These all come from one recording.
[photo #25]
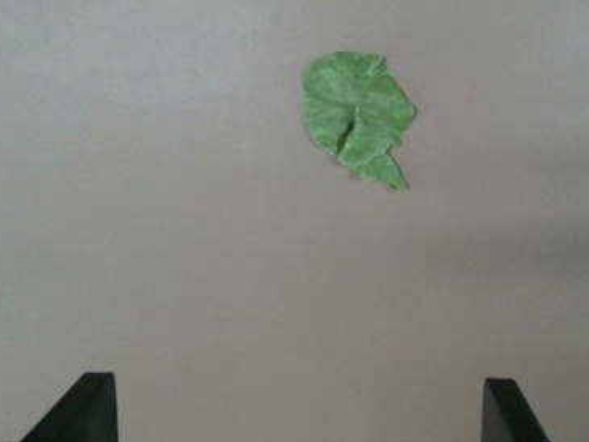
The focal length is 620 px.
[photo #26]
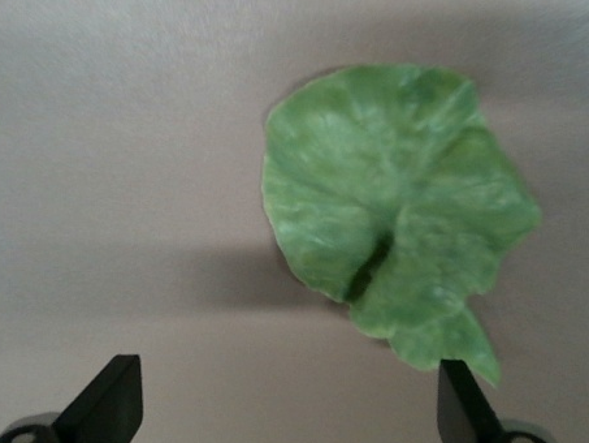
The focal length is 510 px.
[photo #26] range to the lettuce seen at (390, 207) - 19.9 centimetres.
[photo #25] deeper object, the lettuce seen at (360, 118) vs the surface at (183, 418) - The surface at (183, 418).
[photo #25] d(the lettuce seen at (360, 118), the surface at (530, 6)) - 19.3 centimetres.
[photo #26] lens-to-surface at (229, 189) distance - 21.1 centimetres.
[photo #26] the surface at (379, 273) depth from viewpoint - 20.7 centimetres.
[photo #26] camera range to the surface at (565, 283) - 21.3 centimetres.
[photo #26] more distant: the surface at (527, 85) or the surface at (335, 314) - The surface at (335, 314).
